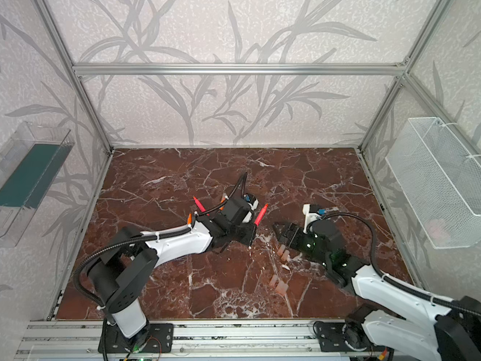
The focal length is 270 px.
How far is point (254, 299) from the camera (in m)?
0.824
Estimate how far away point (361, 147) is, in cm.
126.5
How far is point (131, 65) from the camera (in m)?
0.962
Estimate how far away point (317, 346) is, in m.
0.741
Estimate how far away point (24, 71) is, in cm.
76.6
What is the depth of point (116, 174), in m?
1.143
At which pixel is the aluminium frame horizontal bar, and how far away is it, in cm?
(78, 69), 95.4 cm
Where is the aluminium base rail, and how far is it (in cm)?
(164, 348), 73.2 cm
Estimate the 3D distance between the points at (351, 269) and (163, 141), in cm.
94.3
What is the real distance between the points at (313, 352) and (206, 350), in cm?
29.3
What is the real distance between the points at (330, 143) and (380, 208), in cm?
38.3
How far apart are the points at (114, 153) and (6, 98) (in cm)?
54.2
